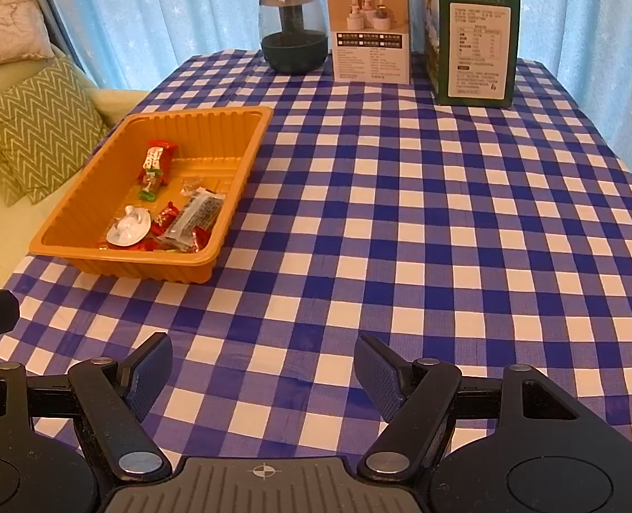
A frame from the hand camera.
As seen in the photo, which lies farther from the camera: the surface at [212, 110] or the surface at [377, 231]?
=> the surface at [212, 110]
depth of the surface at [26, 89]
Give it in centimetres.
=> around 102.2 centimetres
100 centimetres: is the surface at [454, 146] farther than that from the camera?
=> no
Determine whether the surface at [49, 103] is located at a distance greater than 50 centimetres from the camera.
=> yes
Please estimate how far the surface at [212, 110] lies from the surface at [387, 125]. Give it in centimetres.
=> around 24.4 centimetres
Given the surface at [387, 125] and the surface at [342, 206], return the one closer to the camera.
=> the surface at [342, 206]
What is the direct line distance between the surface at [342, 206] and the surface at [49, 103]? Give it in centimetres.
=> around 114.0 centimetres
